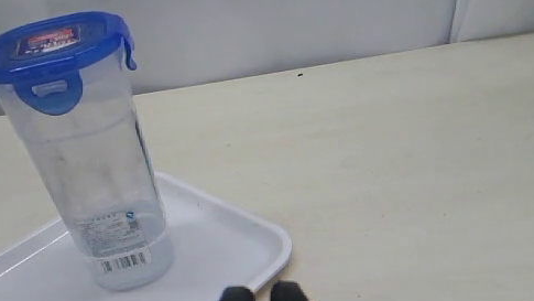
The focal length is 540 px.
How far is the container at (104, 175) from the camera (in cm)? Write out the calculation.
True size: about 14.8 cm
Edges: (45, 20), (88, 257)
Apparent size = sqrt((88 - 45)^2 + (257 - 20)^2) = 241 px
Depth = focal length * true size / apparent size = 540 * 14.8 / 241 = 33.2 cm
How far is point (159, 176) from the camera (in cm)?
50.2
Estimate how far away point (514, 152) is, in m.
0.464
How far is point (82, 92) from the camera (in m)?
0.274
